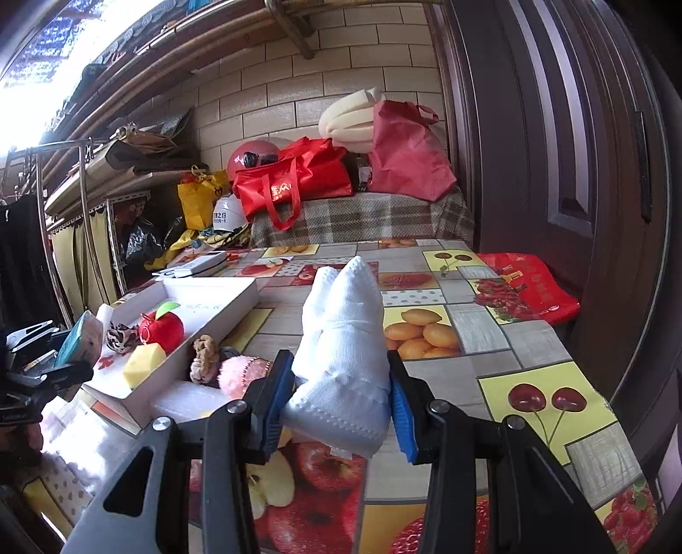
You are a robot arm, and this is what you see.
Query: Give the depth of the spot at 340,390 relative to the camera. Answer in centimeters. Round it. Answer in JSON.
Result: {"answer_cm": 8}
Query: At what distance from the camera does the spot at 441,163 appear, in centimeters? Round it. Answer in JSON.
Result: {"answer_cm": 66}
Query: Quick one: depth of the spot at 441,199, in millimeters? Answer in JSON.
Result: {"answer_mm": 690}
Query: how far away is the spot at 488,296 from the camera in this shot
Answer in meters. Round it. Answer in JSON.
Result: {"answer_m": 0.36}
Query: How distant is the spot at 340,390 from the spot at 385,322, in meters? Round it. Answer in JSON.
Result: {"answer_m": 0.27}
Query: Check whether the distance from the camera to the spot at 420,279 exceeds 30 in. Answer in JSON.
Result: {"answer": false}
